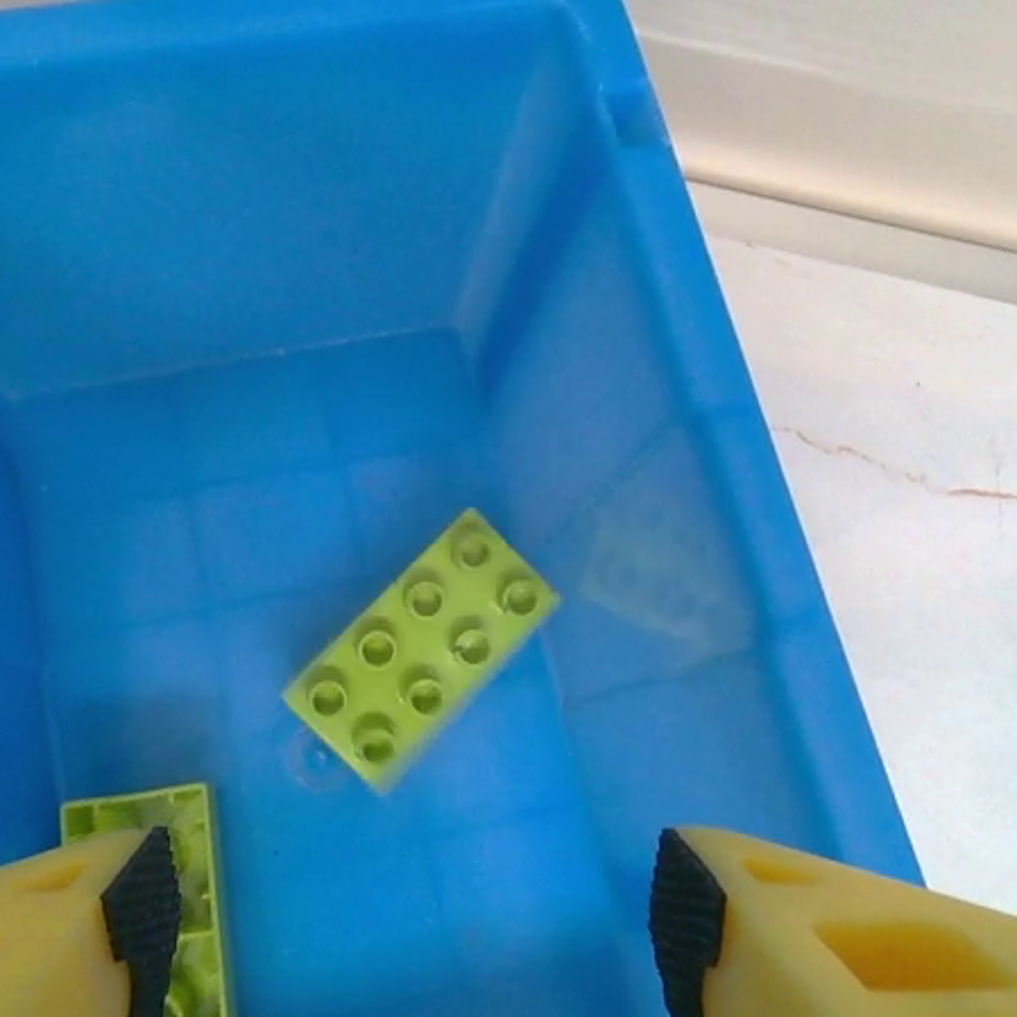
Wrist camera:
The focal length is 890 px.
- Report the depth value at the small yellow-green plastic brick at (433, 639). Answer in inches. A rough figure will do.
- 8 in
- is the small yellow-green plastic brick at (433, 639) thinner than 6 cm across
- yes
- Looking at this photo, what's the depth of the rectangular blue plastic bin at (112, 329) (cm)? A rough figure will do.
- 21 cm
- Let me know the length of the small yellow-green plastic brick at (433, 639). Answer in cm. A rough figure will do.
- 6 cm
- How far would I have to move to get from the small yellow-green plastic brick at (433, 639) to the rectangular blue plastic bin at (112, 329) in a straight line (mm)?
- 107 mm
